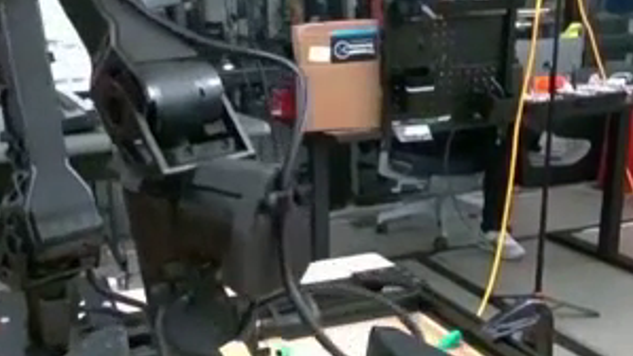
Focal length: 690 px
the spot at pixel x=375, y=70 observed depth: 94 inches
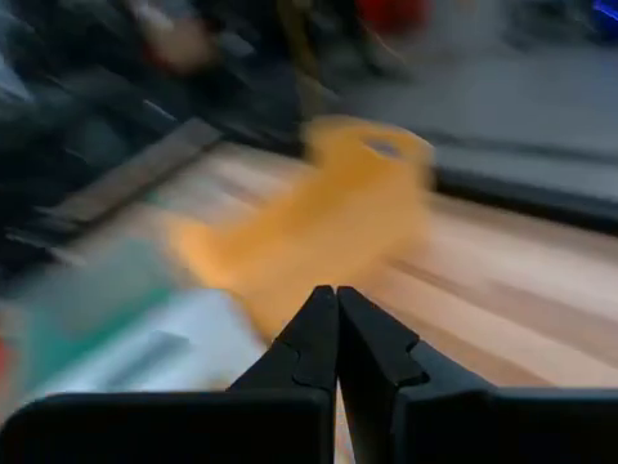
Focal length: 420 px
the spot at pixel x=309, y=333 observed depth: 3 inches
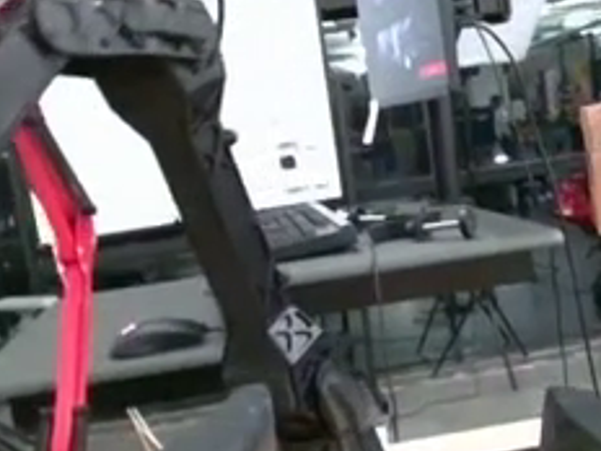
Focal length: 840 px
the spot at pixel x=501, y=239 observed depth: 42 inches
